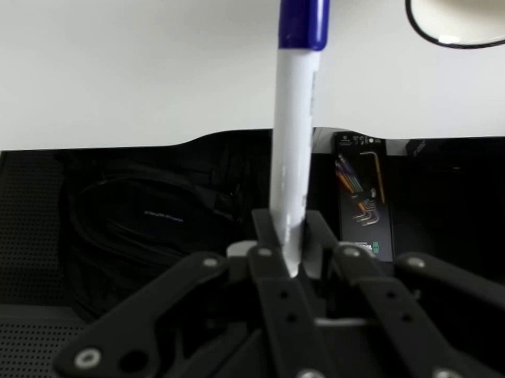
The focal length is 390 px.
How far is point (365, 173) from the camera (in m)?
0.738
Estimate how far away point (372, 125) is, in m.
0.432
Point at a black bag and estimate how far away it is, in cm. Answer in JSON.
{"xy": [143, 221], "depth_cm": 57.6}
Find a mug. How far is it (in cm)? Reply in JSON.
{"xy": [474, 21], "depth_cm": 21.1}
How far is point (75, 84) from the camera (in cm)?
38.8
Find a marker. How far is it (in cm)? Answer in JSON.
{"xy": [294, 116], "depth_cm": 14.1}
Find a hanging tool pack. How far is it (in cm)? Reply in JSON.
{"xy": [364, 210], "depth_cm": 71.5}
